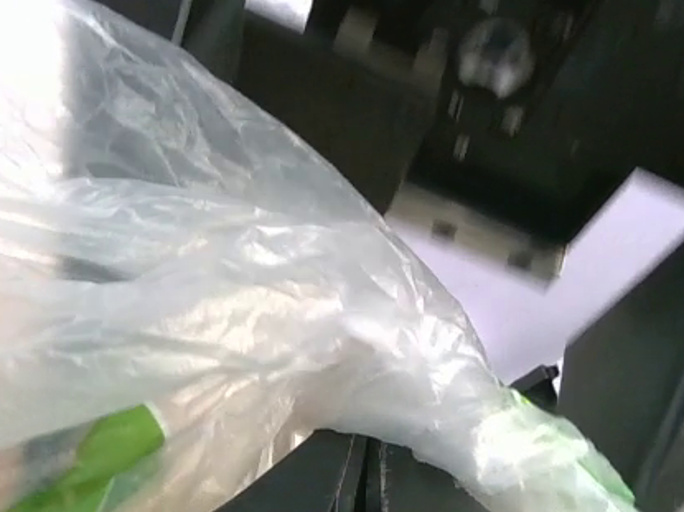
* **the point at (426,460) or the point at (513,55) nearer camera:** The point at (426,460)
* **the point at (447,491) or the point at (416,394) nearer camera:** The point at (447,491)
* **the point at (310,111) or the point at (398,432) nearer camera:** The point at (398,432)
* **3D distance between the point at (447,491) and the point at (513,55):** 8 cm
